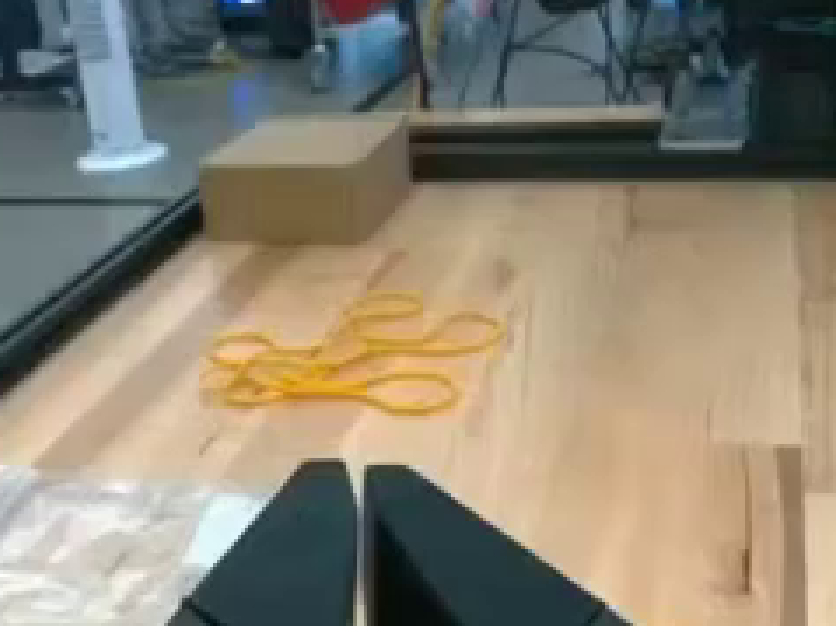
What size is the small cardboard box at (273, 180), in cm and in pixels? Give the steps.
Real size ~ 13.4 cm
Edges: (201, 180), (407, 180)
Apparent size = 407 - 201 = 206 px
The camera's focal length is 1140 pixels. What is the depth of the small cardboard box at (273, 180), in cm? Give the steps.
Depth = focal length * real size / apparent size = 1140 * 13.4 / 206 = 74.2 cm
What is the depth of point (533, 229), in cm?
67.2
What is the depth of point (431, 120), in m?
0.908
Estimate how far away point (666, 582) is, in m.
0.368
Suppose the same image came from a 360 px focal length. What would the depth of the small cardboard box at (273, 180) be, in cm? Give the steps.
Depth = focal length * real size / apparent size = 360 * 13.4 / 206 = 23.4 cm
